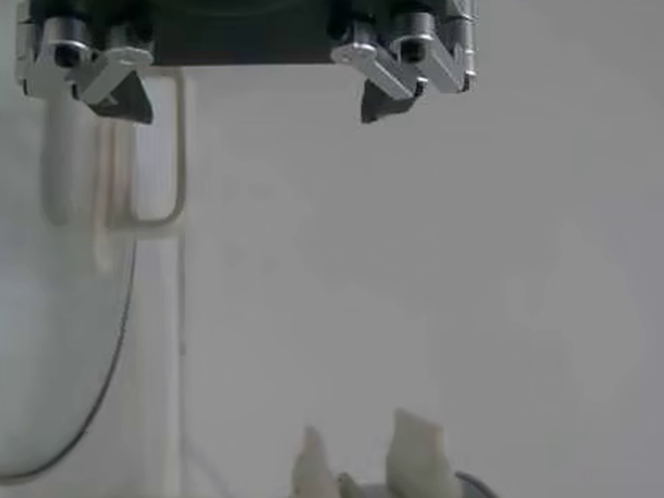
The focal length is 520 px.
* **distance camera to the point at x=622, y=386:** 64.4 centimeters
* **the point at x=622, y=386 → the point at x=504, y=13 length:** 48.1 centimeters
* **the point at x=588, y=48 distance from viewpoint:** 69.2 centimeters
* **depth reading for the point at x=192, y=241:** 61.6 centimeters
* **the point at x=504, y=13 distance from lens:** 68.6 centimeters
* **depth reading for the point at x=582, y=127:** 67.8 centimeters
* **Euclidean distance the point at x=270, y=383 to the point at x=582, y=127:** 49.8 centimeters
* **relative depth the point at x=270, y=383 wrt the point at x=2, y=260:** 39.8 centimeters
